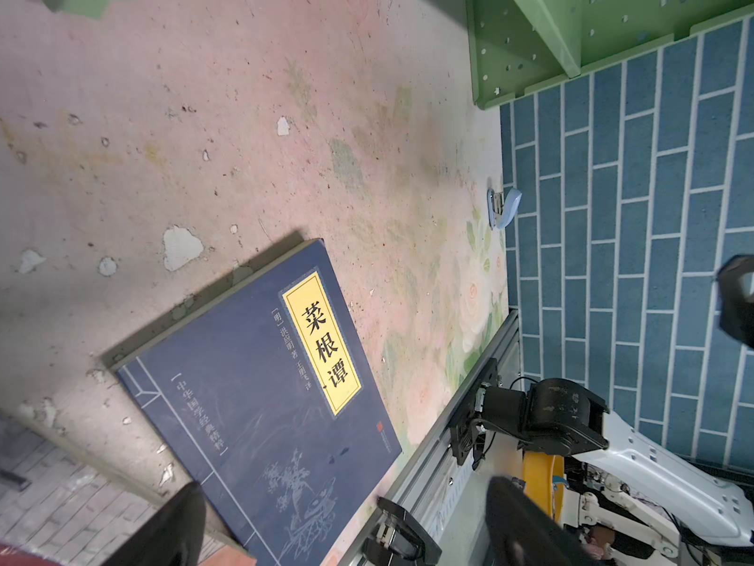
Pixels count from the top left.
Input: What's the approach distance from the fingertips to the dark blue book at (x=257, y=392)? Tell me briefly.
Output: 3.3 inches forward.
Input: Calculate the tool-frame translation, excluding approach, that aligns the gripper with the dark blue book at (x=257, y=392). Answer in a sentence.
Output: It's 1.9 inches left and 1.3 inches down in the gripper's frame.
